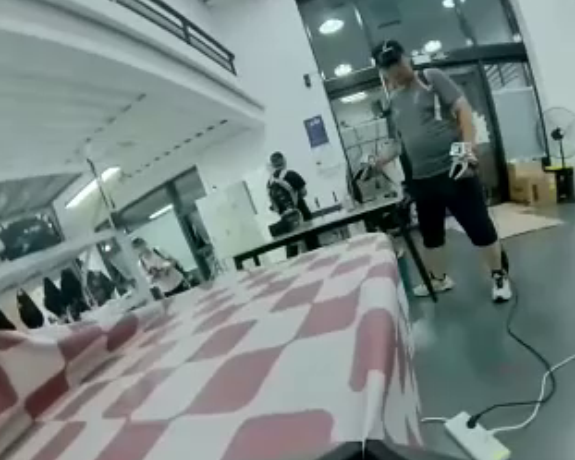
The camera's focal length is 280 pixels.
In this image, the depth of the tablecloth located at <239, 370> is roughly 0.237 meters.
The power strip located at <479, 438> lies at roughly 0.548 meters from the camera.
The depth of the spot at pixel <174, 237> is 5.706 meters.
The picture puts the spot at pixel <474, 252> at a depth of 2.273 meters.
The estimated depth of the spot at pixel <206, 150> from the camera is 5.041 meters.
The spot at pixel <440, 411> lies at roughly 0.764 meters from the camera.
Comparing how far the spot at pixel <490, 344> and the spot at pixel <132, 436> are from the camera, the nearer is the spot at pixel <132, 436>.
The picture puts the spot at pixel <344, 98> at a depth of 4.531 meters.
